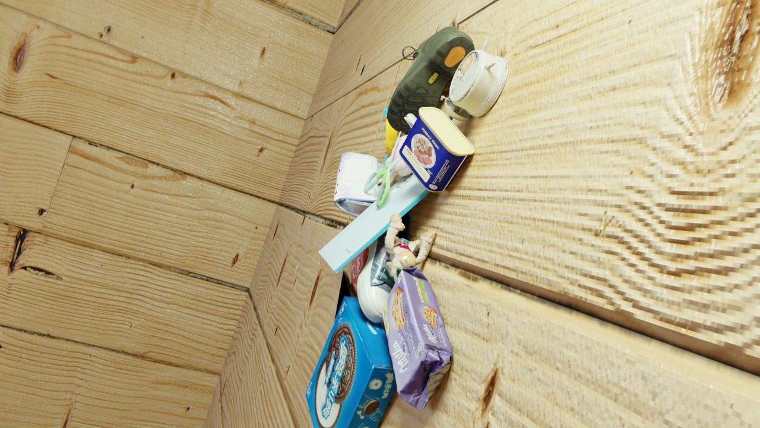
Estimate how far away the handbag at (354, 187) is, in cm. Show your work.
Opposite edges: (364, 154), (351, 215)
Physical size across the line of sight: about 13.6 cm
Apparent size = sqrt((364 - 351)^2 + (215 - 154)^2) = 62 px
Focal length: about 540 px
Depth = focal length * physical size / apparent size = 540 * 13.6 / 62 = 118.5 cm
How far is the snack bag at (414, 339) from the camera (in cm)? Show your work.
Opposite edges: (403, 269), (428, 400)
Physical size across the line of sight: about 19.6 cm
Apparent size = sqrt((428 - 403)^2 + (400 - 269)^2) = 133 px
Depth = focal length * physical size / apparent size = 540 * 19.6 / 133 = 79.6 cm
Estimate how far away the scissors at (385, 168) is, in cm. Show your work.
Opposite edges: (399, 133), (376, 205)
Physical size across the line of sight: about 14.9 cm
Apparent size = sqrt((399 - 376)^2 + (205 - 133)^2) = 76 px
Depth = focal length * physical size / apparent size = 540 * 14.9 / 76 = 105.9 cm
